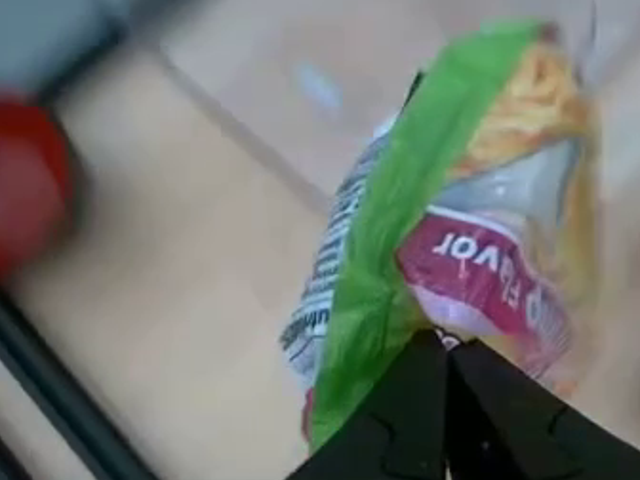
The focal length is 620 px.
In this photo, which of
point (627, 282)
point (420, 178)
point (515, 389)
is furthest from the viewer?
point (627, 282)

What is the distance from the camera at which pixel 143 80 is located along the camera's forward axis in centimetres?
43.3

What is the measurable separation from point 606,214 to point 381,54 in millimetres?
181

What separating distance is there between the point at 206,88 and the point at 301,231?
121mm

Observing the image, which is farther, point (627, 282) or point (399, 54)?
point (399, 54)

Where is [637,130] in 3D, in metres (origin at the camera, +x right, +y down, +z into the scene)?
(0.205, -0.071, 0.379)

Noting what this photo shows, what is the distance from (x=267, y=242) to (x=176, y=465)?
0.142 meters

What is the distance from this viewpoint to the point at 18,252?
34.8 centimetres

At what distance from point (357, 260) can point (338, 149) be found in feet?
0.991

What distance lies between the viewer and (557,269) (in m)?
0.113

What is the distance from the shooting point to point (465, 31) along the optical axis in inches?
16.22

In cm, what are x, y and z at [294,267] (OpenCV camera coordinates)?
(-1.5, 1.7, 38.8)

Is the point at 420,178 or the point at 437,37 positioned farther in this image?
the point at 437,37

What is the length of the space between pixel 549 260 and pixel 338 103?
31.5cm

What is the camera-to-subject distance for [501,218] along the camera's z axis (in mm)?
107

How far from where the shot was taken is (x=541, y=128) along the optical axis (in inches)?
4.43

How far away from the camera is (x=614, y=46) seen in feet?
1.298

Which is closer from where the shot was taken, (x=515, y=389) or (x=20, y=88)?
(x=515, y=389)

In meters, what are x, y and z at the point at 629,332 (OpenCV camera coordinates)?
(0.185, 0.055, 0.351)

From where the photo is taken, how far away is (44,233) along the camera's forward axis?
0.354 metres

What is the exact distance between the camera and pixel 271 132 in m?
0.412

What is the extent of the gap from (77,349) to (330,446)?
362mm

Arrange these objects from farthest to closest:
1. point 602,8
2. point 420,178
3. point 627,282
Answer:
point 602,8
point 627,282
point 420,178
